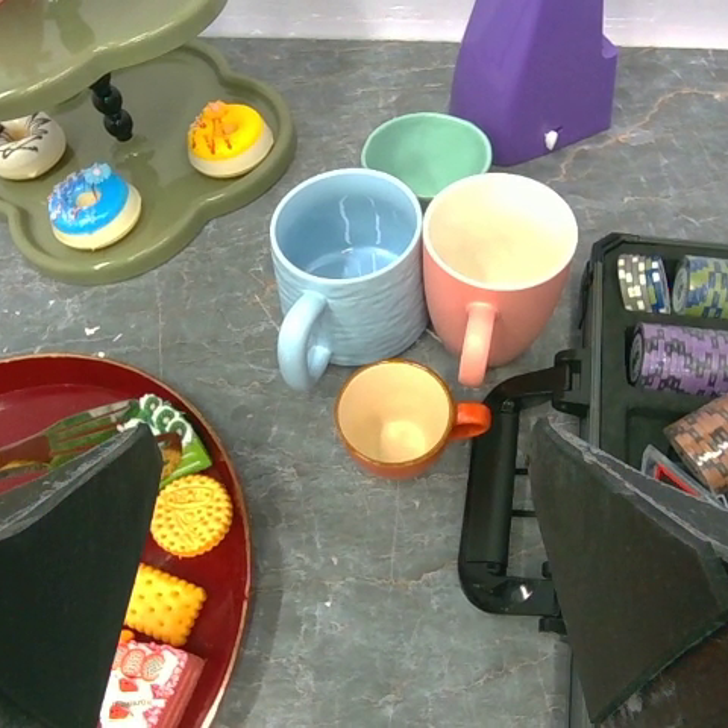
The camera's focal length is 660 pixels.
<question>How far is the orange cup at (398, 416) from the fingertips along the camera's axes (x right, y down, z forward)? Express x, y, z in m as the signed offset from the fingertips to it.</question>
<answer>(0.029, 0.011, 0.209)</answer>
